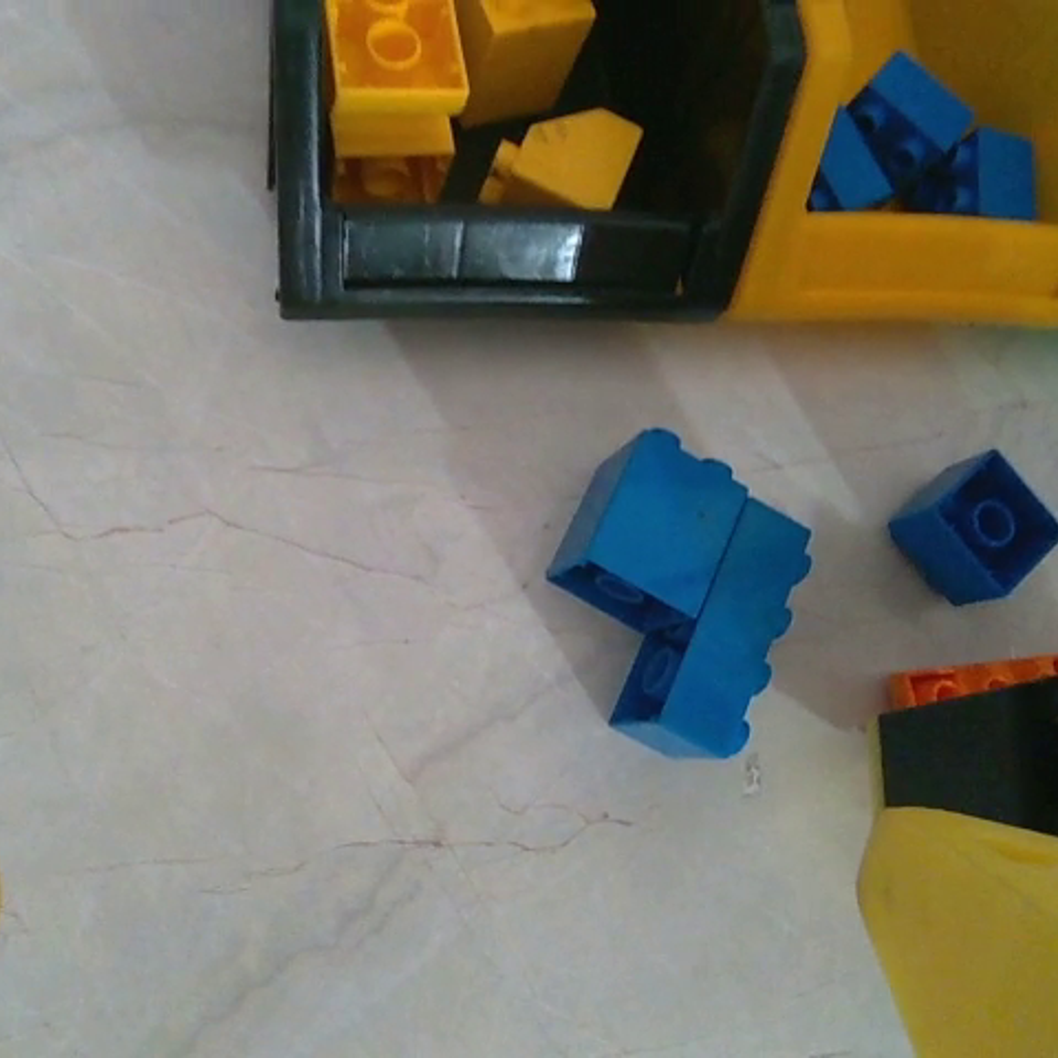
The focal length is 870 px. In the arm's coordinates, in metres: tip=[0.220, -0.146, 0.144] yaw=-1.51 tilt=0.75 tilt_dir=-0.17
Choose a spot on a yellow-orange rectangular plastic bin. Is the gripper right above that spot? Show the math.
Yellow-orange rectangular plastic bin: at (1045, 67)
Going straight down, the gripper lands at: (313, 812)
Gap right in the image: about 0.208 m
Gap up in the image: about 0.213 m
Image right, in the arm's axes = (cos(yaw), sin(yaw)) = (cos(-1.51), sin(-1.51)) = (0.061, -0.998)
Image up, in the arm's axes = (-sin(yaw), cos(yaw)) = (0.998, 0.061)
Move = gap right * image right + gap up * image up = 0.208 * (0.061, -0.998) + 0.213 * (0.998, 0.061) = (0.225, -0.195) m
New position = tip + move = (0.220, -0.146) + (0.225, -0.195) = (0.445, -0.341) m
Length of the move = sqrt(0.225^2 + (-0.195)^2) = 0.298 m
Lined up (within 0.02 m)? 0.298 >= 0.02, so no
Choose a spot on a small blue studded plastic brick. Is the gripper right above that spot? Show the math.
Small blue studded plastic brick: at (909, 120)
Going straight down, the gripper lands at: (313, 812)
Gap right in the image: about 0.168 m
Gap up in the image: about 0.196 m
Image right, in the arm's axes = (cos(yaw), sin(yaw)) = (cos(-1.51), sin(-1.51)) = (0.061, -0.998)
Image up, in the arm's axes = (-sin(yaw), cos(yaw)) = (0.998, 0.061)
Move = gap right * image right + gap up * image up = 0.168 * (0.061, -0.998) + 0.196 * (0.998, 0.061) = (0.206, -0.156) m
New position = tip + move = (0.220, -0.146) + (0.206, -0.156) = (0.426, -0.302) m
Length of the move = sqrt(0.206^2 + (-0.156)^2) = 0.258 m
Lined up (within 0.02 m)? 0.258 >= 0.02, so no
